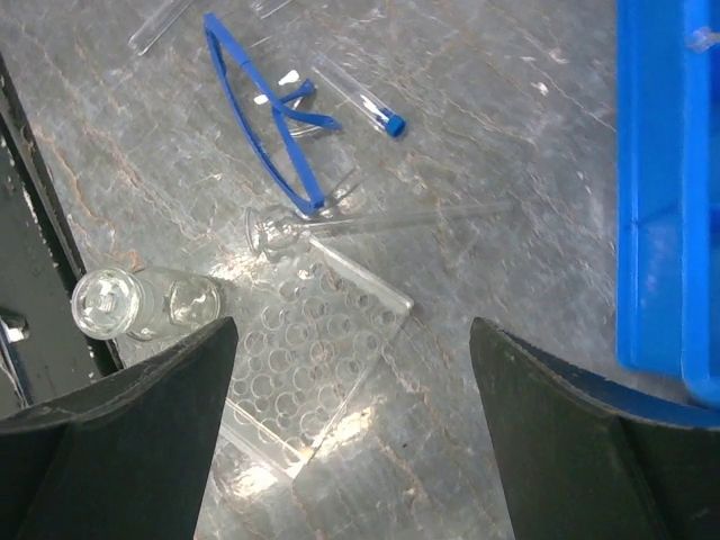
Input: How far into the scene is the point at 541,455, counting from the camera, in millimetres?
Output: 95
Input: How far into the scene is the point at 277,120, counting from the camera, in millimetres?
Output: 281
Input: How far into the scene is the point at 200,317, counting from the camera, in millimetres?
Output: 304
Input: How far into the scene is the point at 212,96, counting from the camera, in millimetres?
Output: 329
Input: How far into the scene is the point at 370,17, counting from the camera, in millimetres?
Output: 316
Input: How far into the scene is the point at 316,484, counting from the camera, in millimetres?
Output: 288
